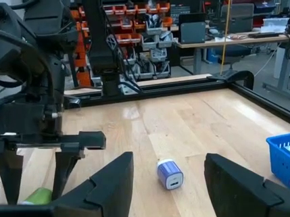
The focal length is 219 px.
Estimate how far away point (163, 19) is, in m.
2.11
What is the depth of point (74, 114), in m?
0.59
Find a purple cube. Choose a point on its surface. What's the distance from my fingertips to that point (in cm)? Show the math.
Where the fingertips would meet: at (168, 159), depth ≈ 10.9 cm
Purple cube: at (169, 175), depth ≈ 30.7 cm
Forward = object depth − fingertip depth = 30.7 − 10.9 = 19.8 cm
Right of the fingertips ≈ 2.2 cm
Down from the fingertips ≈ 5.6 cm
Distance = √(forward² + right² + down²) = √(19.8² + 2.2² + 5.6²) = 20.7 cm
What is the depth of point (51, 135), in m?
0.29
